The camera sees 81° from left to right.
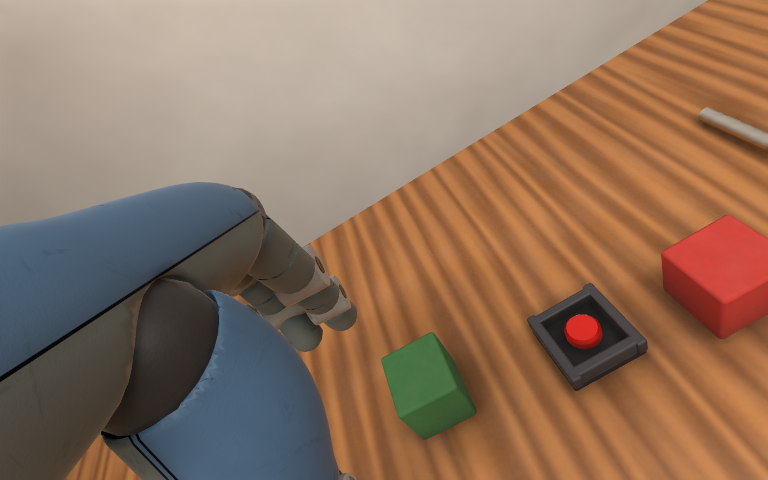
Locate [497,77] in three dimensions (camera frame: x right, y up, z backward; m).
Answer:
(0.267, 0.383, -1.070)

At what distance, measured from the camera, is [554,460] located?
0.32 meters

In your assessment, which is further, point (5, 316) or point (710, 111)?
point (710, 111)

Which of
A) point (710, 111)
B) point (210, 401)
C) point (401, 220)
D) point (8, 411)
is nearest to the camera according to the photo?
point (8, 411)

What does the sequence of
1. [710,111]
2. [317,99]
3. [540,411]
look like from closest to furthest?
[540,411]
[710,111]
[317,99]

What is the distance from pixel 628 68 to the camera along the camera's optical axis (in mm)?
549

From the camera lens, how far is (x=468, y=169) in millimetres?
560

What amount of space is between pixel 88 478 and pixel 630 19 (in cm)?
134.0

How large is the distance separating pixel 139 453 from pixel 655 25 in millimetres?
1364

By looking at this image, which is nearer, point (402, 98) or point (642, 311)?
point (642, 311)

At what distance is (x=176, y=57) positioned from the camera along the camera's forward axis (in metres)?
0.85

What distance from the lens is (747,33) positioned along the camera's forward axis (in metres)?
0.50

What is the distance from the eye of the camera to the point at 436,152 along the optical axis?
1144mm

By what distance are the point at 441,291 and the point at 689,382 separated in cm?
21.5

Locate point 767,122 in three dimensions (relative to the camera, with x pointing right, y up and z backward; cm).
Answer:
(35.0, 10.7, -41.5)

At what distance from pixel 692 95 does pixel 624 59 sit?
11.6 centimetres

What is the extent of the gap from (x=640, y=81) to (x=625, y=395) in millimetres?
378

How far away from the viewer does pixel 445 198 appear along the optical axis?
1.786ft

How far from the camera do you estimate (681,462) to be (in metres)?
0.28

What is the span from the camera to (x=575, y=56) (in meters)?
1.10

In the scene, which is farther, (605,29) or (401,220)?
(605,29)

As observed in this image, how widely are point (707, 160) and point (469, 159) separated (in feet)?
0.81

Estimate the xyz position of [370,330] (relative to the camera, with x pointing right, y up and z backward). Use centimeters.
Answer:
(-1.4, -9.3, -46.4)
